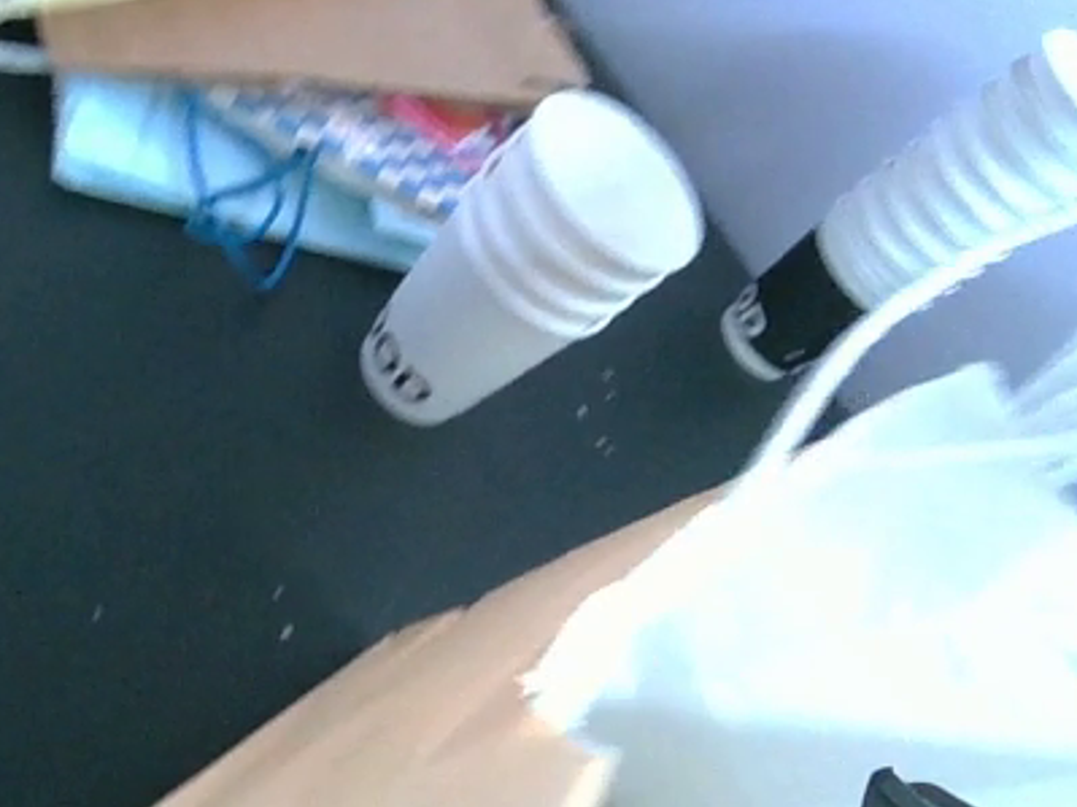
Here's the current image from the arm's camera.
### Exceeds 0.1 meters in width: the cup at <576, 217>? Write 1 for yes and 0 for no.
0

### Before I go further, how long is the cup at <576, 217> in meters? Leave out the unit.
0.177

### In this picture, how far from the camera is the cup at <576, 217> in meters? Leave out the unit.
0.404

